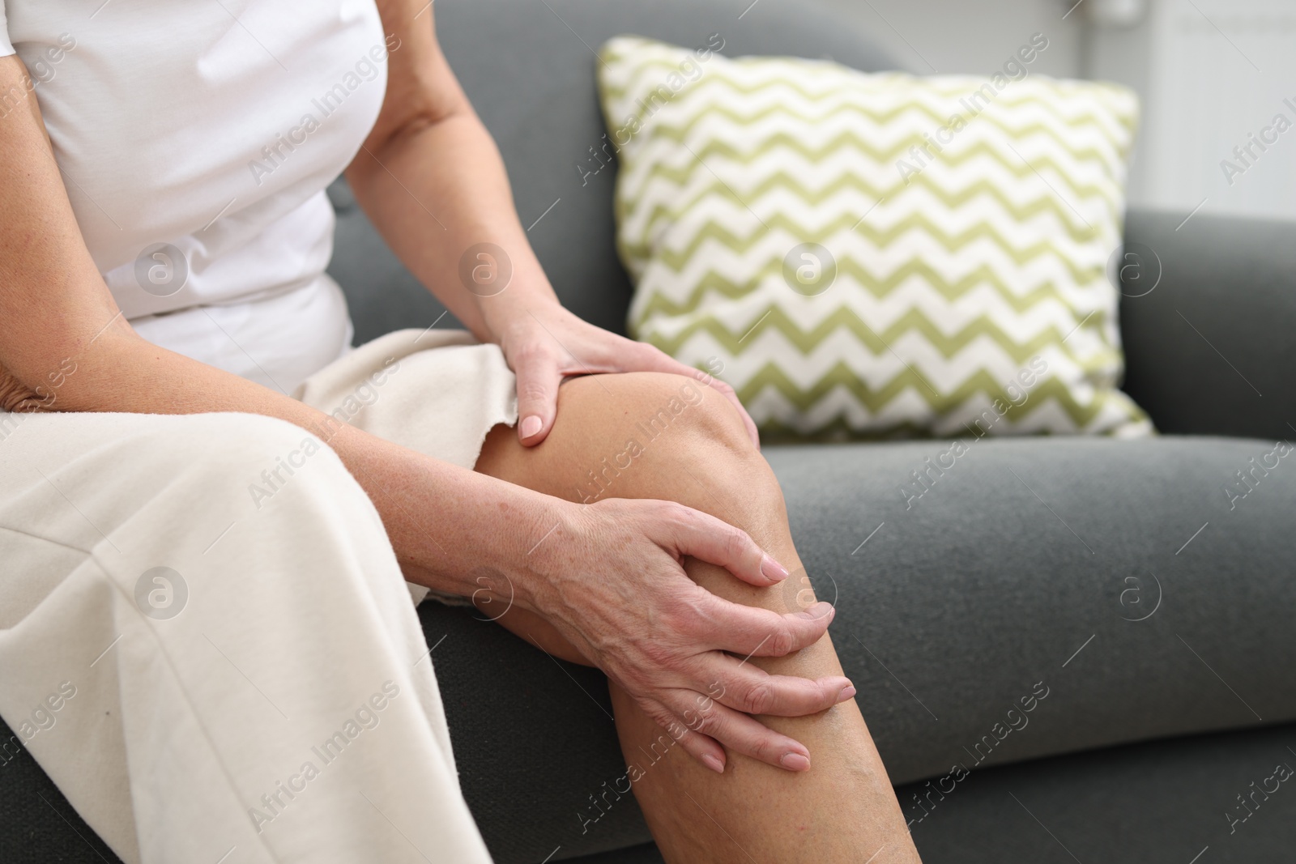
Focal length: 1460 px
Q: Quick check: how far is the point at [330, 510] from the green chevron pattern pillow located at [878, 239]? Use cm. Format: JSON
A: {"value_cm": 64.8}
Q: Distance between the point at [1107, 421] and the point at [1071, 276] please
Use cm. Format: JSON
A: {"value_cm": 12.0}
Q: How far away from the viewer does the green chevron pattern pillow sit? Use cm. Format: JSON
A: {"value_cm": 113.8}
Q: camera to the point at [1107, 421] distance pls
Use cm. Format: JSON
A: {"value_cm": 113.0}
